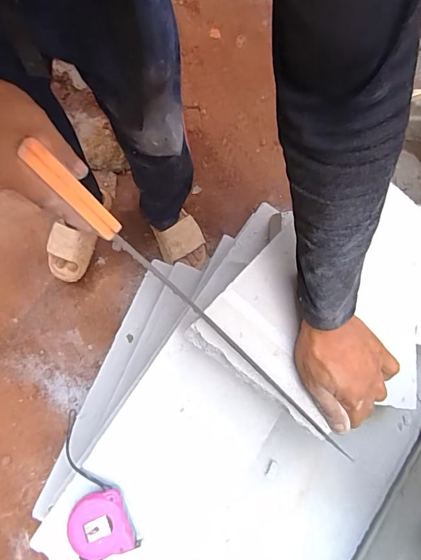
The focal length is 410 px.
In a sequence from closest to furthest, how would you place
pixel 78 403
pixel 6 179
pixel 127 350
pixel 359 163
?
pixel 359 163 < pixel 6 179 < pixel 127 350 < pixel 78 403

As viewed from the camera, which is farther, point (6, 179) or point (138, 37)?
point (138, 37)

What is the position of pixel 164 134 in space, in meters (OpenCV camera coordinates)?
(-0.081, -0.257, 0.715)

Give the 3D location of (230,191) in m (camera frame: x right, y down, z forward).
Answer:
(0.059, -0.255, 1.172)

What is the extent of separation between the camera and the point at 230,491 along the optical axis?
0.61 meters

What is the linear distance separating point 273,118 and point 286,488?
940 millimetres

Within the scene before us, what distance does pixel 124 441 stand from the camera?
22.59 inches

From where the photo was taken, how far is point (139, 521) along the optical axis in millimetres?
566

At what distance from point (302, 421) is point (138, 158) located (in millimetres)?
591

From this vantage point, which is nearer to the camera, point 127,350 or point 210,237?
point 127,350

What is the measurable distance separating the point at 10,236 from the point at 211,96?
0.72 m

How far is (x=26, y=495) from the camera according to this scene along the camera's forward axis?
105.1 centimetres

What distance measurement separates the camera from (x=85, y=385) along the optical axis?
3.690 ft

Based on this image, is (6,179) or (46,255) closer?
(6,179)

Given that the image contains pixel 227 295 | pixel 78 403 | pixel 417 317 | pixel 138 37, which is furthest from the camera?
pixel 78 403

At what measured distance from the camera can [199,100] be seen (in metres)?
1.18

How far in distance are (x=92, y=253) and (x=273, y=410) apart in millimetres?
762

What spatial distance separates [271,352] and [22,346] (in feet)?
3.01

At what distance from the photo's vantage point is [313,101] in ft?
0.95

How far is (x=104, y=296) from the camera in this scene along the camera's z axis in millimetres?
1171

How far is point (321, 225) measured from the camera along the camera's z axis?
358mm

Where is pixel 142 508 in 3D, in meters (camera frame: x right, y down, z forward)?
(-0.096, 0.321, 0.571)
